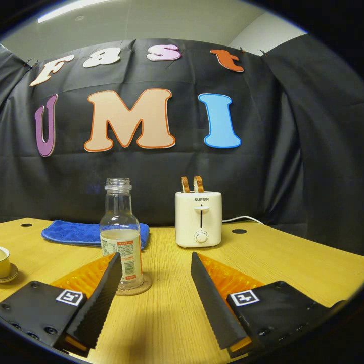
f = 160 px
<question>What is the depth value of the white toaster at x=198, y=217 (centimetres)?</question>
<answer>38.0</answer>
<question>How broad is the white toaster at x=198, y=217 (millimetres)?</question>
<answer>116</answer>
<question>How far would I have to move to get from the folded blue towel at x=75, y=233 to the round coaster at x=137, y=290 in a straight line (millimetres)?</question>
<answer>316</answer>
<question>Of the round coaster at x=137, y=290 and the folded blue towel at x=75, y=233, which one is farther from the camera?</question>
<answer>folded blue towel</answer>
